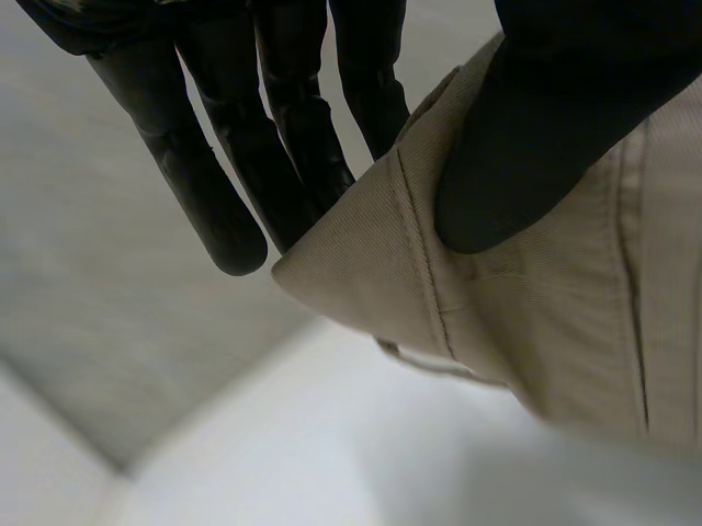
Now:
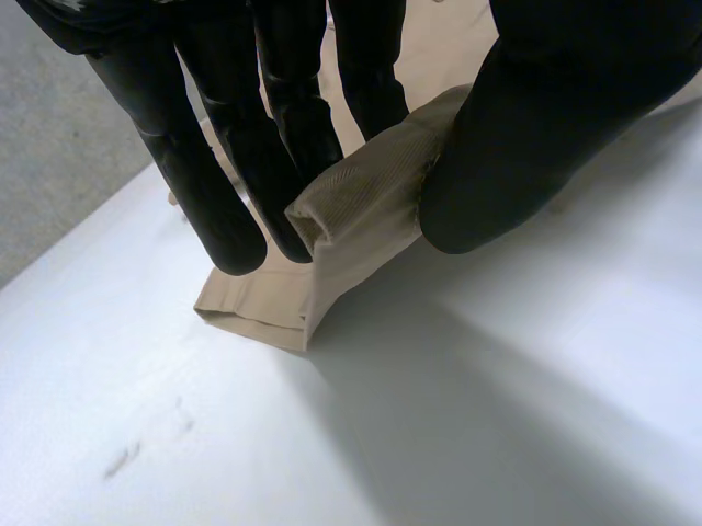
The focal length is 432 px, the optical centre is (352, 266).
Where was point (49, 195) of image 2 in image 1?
[246, 339]
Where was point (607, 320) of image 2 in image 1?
out of view
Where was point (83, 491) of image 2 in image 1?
out of view
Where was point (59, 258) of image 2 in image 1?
[245, 415]
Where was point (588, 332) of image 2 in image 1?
out of view
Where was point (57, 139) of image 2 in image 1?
[263, 283]
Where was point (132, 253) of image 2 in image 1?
[335, 452]
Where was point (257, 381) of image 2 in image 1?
out of view
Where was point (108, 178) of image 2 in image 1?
[303, 323]
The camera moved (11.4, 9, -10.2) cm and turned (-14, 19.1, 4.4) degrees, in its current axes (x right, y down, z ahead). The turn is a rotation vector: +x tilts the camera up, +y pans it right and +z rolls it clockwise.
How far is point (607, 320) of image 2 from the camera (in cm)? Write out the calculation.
Same point in image 1: out of view, so can't triangulate
Estimated depth ≈ 17.6 cm
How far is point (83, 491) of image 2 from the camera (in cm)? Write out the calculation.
Same point in image 1: out of view, so can't triangulate
Estimated depth ≈ 24.5 cm
